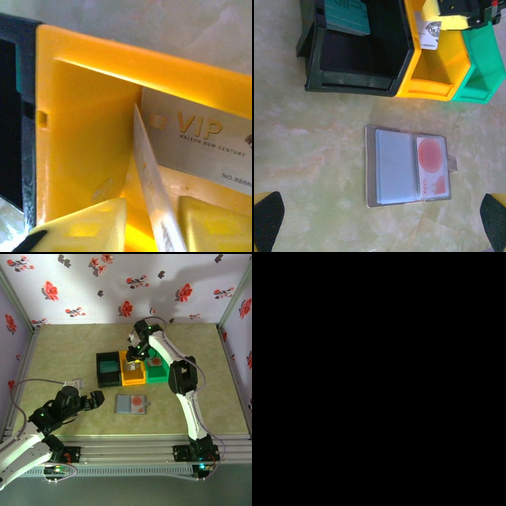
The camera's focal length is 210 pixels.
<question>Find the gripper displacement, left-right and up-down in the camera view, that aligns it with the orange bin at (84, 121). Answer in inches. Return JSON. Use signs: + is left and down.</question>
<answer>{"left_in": 1.3, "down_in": -1.3}</answer>
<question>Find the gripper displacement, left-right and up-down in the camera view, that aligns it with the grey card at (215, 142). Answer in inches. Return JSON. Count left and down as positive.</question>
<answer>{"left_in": -1.5, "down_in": -0.5}</answer>
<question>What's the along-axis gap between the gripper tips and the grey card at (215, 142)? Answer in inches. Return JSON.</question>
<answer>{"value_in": 1.4}</answer>
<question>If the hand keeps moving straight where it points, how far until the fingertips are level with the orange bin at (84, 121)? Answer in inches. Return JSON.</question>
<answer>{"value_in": 0.8}</answer>
